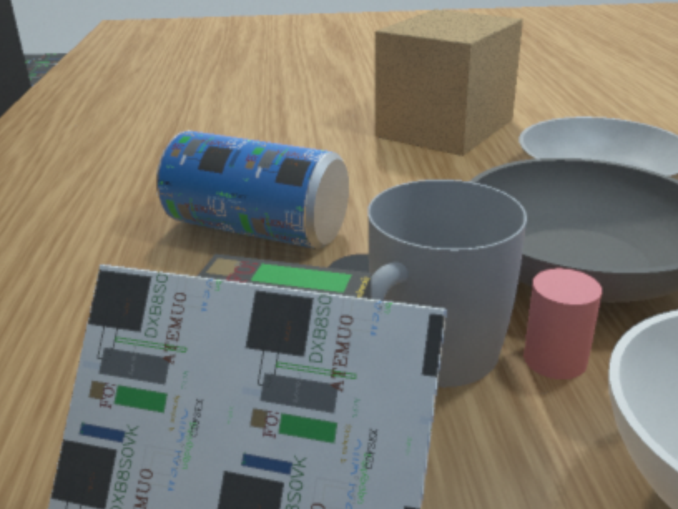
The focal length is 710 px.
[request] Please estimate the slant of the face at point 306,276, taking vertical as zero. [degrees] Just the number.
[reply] 90
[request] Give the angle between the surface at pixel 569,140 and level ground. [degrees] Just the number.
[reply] 41
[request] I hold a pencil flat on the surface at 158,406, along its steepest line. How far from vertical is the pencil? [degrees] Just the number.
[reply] 40
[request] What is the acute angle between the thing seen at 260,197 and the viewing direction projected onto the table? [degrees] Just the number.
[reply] 66
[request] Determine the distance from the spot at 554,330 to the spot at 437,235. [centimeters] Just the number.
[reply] 8
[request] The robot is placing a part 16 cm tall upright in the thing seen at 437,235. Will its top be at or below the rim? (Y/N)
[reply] N
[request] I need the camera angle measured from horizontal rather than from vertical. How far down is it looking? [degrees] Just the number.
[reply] 30
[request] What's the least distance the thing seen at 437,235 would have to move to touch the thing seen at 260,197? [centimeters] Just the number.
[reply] 8
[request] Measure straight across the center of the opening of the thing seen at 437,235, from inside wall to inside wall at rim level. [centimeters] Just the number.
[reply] 8
